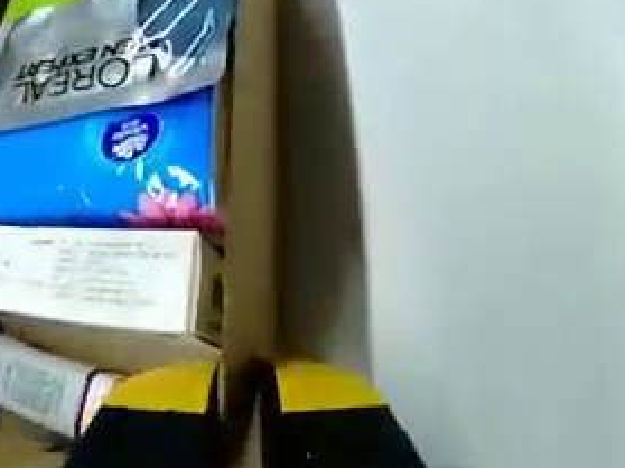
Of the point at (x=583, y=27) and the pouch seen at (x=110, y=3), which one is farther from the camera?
Probably the point at (x=583, y=27).
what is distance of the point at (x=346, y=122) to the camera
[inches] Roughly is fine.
I'd say 8 in.
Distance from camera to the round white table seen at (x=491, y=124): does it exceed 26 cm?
no
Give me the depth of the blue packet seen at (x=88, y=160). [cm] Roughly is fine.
14 cm or so.
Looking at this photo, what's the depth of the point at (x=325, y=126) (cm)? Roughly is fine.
20 cm from the camera.
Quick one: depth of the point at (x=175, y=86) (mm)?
Close to 143 mm.
